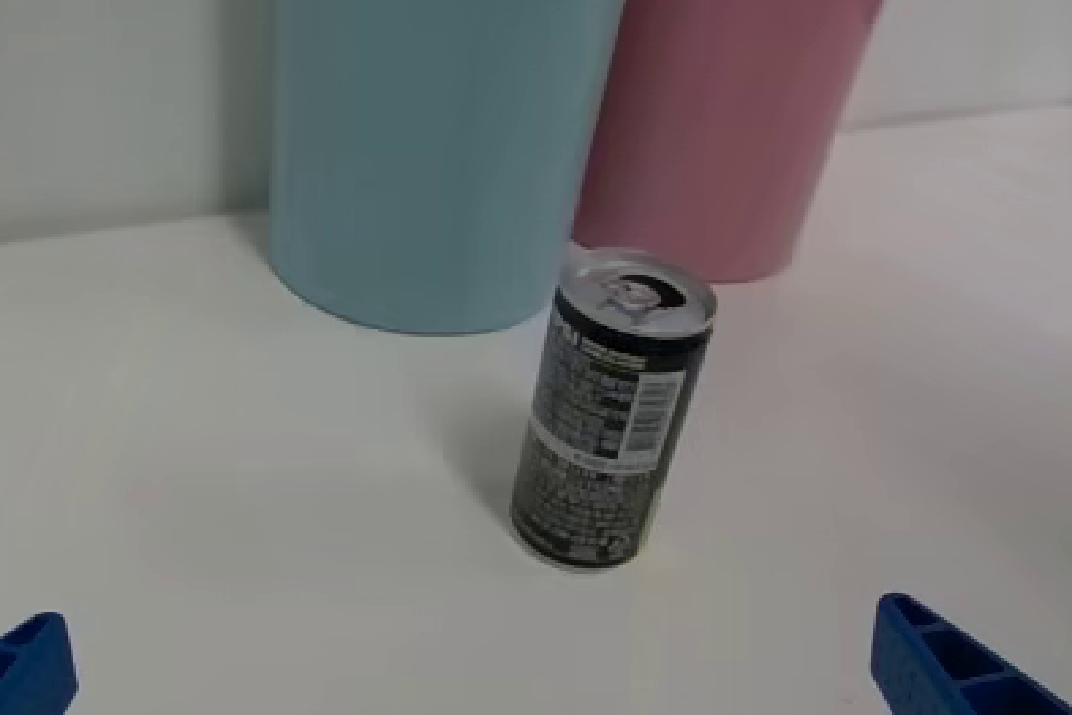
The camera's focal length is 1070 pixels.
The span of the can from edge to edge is 5.0 centimetres.
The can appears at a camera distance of 34.2 centimetres.
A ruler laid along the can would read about 11.2 centimetres.
